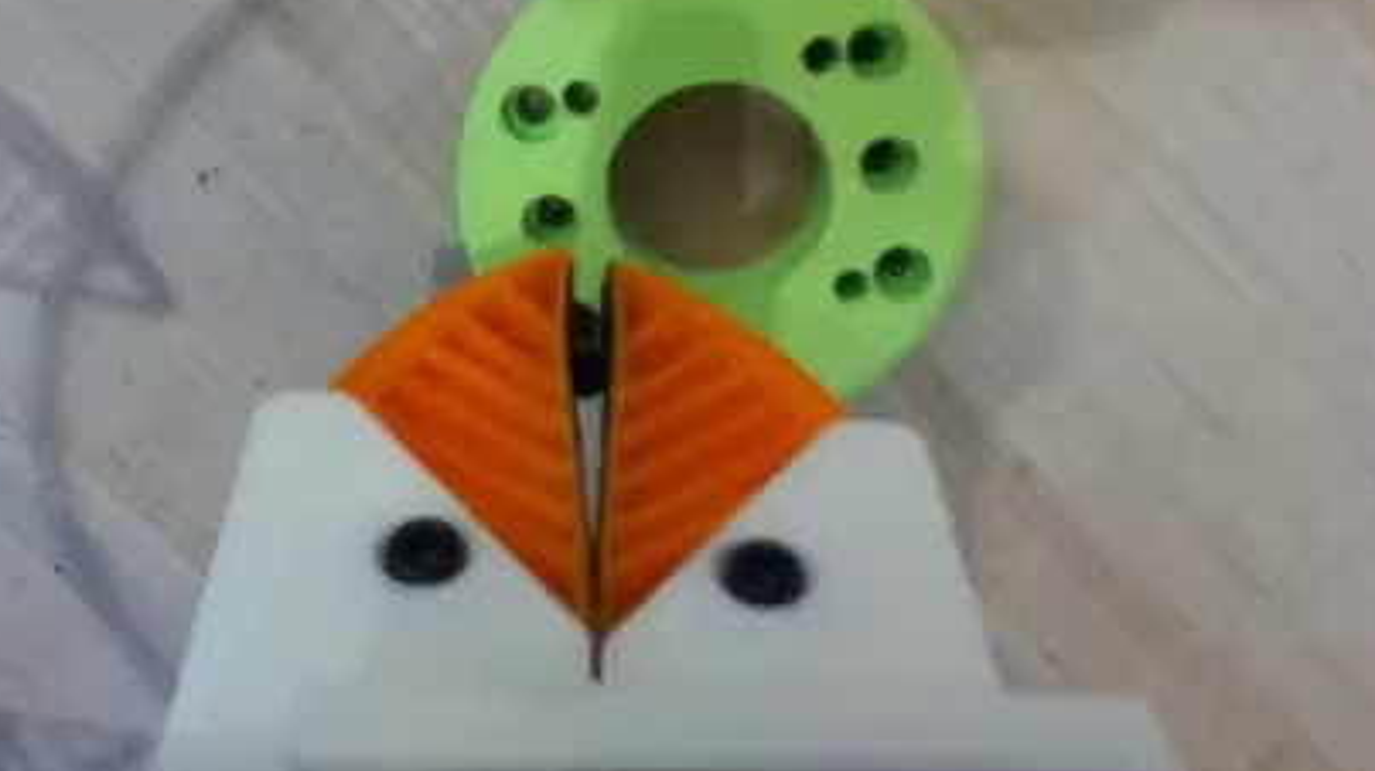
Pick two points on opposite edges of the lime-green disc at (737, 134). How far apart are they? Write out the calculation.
Actual size ≈ 8.7 cm
Endpoints: (496, 50), (976, 218)
Size in pixels = √((976 − 496)² + (218 − 50)²) = 509 px
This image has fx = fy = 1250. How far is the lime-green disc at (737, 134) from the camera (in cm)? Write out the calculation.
Distance from the camera = focal length × actual size / size in pixels = 1250 × 8.7 / 509 = 21.4 cm
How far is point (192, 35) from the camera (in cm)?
23.0
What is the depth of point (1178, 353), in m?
0.237
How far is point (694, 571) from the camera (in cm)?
14.1
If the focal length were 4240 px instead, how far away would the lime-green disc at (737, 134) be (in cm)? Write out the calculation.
Distance from the camera = focal length × actual size / size in pixels = 4240 × 8.7 / 509 = 72.5 cm
